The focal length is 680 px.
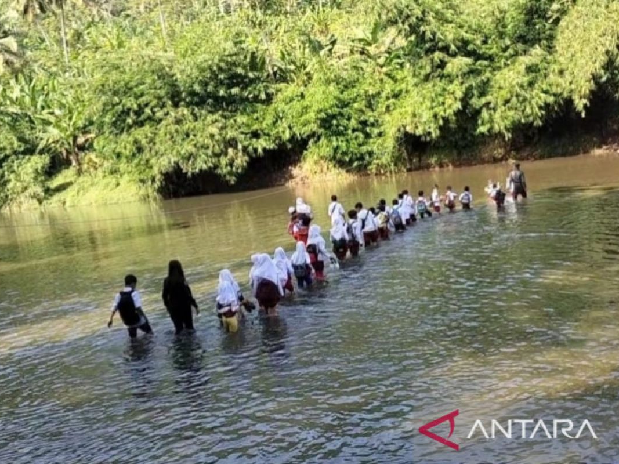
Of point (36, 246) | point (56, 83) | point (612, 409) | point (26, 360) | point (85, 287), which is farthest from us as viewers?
point (56, 83)

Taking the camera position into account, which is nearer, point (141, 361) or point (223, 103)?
point (141, 361)

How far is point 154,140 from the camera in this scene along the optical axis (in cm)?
4023

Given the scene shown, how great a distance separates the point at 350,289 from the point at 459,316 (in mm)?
3122

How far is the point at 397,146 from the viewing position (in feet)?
133

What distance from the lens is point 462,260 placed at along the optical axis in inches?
576

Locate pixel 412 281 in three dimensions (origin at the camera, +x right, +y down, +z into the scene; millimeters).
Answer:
(2022, 971, 13411)

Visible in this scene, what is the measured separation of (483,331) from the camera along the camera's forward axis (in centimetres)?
977

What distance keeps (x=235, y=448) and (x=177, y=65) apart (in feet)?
122

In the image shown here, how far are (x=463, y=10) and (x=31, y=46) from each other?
51.8 m

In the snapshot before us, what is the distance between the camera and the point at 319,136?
41.5 metres

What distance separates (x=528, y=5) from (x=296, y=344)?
114 ft

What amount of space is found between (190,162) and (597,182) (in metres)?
22.7

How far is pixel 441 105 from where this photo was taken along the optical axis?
1501 inches

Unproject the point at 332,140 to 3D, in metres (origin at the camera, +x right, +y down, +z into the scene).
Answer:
(1.38, -5.45, 40.80)

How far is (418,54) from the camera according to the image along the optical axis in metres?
39.8

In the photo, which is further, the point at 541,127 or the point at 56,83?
the point at 56,83

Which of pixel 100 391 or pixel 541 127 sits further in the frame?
pixel 541 127

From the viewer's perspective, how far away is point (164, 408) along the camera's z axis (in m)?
8.37

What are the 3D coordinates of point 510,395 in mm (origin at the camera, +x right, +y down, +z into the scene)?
(2206, 1795, 7538)

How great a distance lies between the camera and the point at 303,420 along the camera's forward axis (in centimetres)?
756

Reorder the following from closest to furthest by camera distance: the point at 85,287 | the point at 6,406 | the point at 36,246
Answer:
1. the point at 6,406
2. the point at 85,287
3. the point at 36,246

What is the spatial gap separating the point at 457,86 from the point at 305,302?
2825 cm
